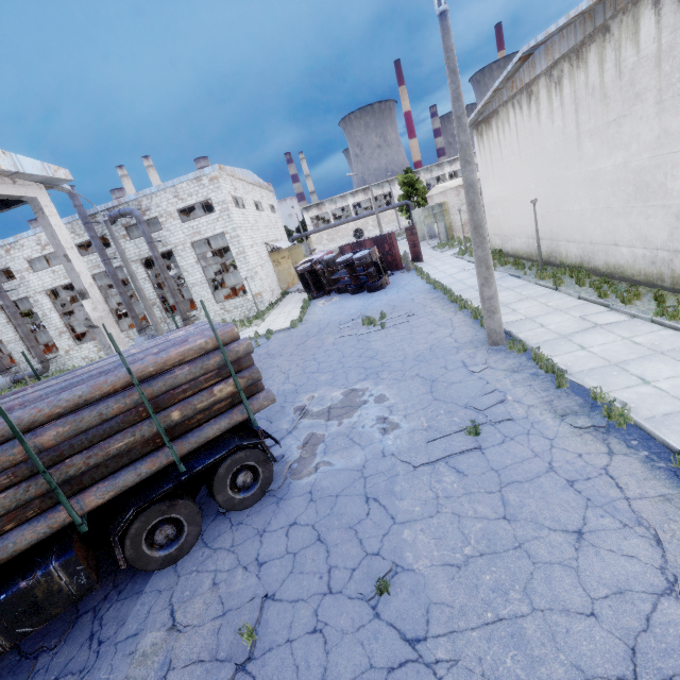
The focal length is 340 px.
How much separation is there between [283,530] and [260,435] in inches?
70.8

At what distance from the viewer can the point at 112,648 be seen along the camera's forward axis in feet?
16.5

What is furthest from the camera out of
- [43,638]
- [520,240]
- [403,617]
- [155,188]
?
[155,188]

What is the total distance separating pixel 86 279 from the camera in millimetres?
9484

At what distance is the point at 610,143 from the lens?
437 inches

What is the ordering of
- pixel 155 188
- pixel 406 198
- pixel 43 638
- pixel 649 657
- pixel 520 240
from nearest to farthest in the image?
pixel 649 657 → pixel 43 638 → pixel 520 240 → pixel 155 188 → pixel 406 198

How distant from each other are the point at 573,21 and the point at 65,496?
18.2m

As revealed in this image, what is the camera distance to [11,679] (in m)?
5.01

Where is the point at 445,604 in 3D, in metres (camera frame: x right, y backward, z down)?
(1.33, -4.29, 3.33)

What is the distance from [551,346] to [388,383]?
4.62 meters

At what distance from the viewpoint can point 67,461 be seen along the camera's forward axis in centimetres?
499

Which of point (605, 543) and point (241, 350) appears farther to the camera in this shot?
point (241, 350)

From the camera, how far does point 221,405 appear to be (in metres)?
6.37

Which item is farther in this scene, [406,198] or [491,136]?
[406,198]

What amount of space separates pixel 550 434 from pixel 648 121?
975 centimetres

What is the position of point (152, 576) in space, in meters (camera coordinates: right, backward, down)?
(-3.34, -6.06, 4.21)

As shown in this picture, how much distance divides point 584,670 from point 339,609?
2.76m

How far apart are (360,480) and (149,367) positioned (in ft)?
14.4

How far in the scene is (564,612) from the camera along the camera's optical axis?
152 inches

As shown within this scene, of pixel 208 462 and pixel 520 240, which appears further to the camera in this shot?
pixel 520 240

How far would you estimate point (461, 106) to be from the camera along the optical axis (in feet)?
27.8

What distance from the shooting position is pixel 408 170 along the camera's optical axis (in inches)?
1804

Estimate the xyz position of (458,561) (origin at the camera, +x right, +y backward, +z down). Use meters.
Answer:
(1.65, -4.73, 3.08)
